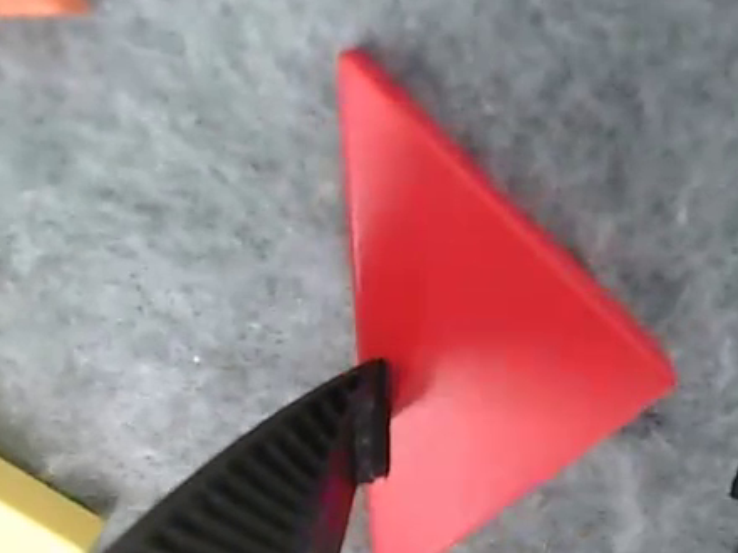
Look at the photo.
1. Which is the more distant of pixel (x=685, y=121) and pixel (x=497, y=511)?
Pixel (x=497, y=511), it's more distant.
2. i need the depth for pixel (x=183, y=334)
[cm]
It's 13.0 centimetres away.
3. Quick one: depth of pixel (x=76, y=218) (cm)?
Its depth is about 12.4 centimetres.
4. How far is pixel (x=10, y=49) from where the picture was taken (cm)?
Its depth is about 11.5 centimetres.
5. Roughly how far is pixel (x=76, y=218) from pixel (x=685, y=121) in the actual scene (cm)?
I'd say 9.5 centimetres.
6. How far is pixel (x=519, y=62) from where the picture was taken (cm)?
About 10.7 centimetres from the camera.
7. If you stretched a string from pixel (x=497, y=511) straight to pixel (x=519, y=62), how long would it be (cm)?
About 7.4 centimetres, straight-line.
